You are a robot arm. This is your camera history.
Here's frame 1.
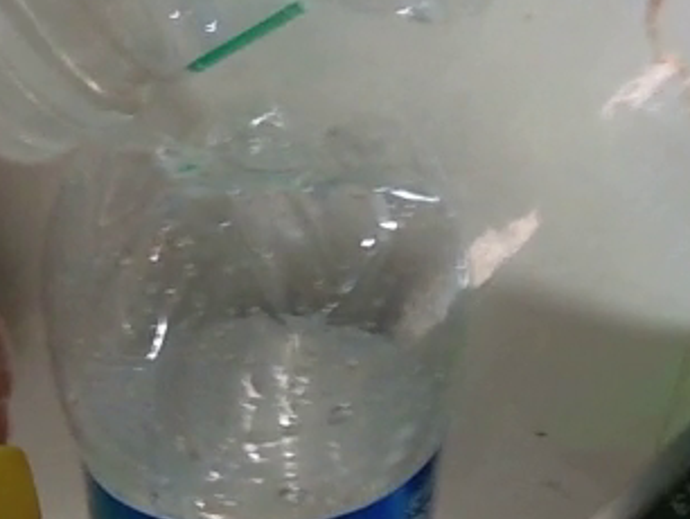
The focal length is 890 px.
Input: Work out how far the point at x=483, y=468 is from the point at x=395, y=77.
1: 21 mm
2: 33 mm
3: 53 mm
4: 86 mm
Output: 4
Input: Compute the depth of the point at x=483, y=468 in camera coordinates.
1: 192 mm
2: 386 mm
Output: 1
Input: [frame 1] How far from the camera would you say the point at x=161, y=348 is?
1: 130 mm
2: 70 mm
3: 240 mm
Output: 1
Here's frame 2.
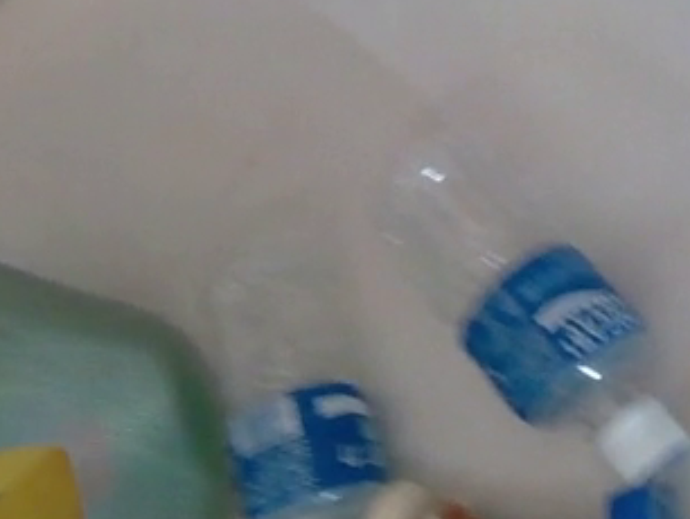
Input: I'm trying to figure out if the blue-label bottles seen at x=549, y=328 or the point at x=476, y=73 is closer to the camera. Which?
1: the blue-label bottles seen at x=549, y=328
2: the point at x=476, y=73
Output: 1
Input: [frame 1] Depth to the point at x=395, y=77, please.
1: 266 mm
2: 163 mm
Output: 2
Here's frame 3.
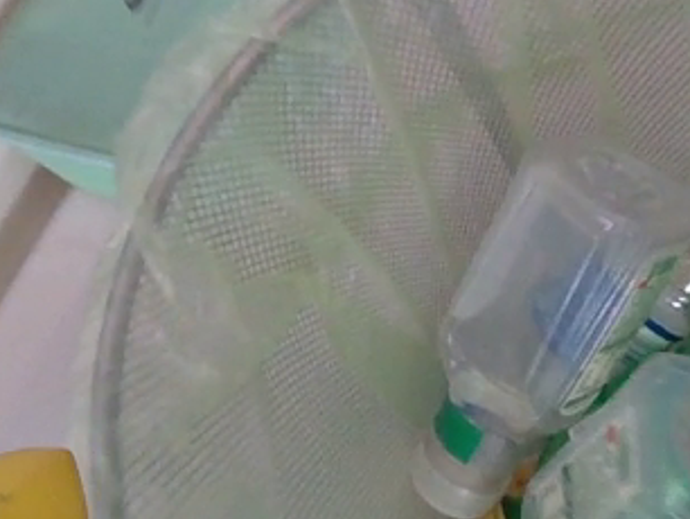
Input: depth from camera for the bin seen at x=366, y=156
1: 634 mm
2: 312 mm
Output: 2
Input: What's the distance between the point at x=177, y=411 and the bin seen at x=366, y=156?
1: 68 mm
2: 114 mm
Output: 2
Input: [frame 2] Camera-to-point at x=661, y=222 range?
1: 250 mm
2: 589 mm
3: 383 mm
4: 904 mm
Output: 3
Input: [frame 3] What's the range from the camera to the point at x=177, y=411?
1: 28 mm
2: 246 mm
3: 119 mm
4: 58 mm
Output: 2
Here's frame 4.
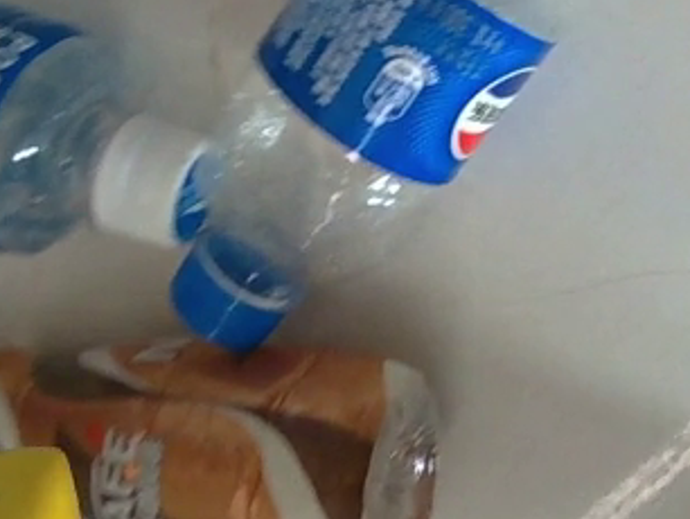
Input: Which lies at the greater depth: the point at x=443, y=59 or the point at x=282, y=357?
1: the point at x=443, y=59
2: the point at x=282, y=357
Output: 2
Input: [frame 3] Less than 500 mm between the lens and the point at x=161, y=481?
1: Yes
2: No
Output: 1
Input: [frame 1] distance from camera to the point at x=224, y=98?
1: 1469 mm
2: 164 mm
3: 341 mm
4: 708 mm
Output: 2
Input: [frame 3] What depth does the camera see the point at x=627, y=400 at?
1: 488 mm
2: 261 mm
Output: 2
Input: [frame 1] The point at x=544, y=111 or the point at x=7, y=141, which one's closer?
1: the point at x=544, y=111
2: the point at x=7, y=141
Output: 2
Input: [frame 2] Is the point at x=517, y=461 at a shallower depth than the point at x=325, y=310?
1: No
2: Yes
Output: 2
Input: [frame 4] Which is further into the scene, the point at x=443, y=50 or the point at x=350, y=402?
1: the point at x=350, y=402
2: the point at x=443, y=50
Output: 1
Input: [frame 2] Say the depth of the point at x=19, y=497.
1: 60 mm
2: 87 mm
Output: 2
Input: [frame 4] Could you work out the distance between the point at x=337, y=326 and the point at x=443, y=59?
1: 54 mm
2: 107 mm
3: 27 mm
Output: 2
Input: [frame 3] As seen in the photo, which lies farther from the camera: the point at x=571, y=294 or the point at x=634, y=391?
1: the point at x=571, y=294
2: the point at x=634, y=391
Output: 1
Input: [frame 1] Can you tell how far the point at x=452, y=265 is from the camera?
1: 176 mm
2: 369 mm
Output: 1
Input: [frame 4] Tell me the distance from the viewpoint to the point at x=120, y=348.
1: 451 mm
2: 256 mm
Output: 2
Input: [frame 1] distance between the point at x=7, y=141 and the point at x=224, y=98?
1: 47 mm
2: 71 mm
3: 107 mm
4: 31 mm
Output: 1
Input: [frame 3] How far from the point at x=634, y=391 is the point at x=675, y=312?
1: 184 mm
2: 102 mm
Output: 2
